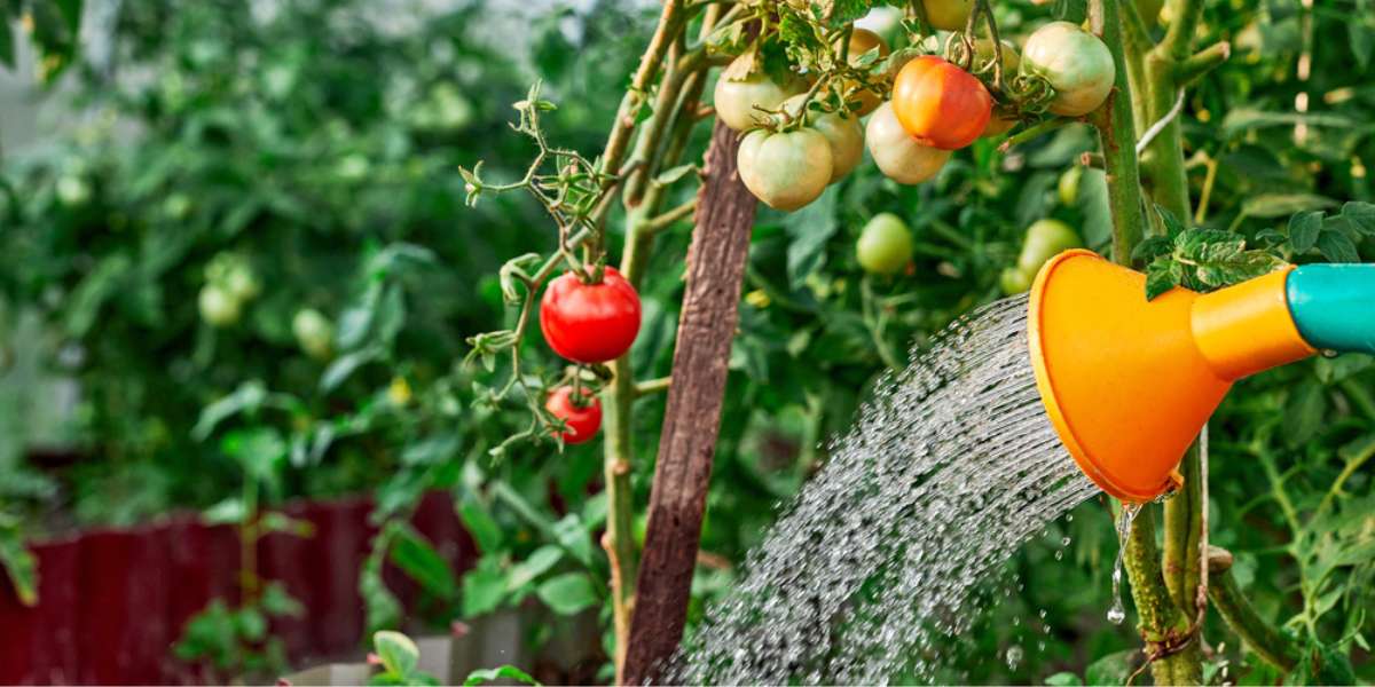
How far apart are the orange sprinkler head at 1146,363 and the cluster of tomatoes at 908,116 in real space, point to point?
0.17 m
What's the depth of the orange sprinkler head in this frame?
1.13 m
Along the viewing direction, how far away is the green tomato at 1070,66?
1.15 m
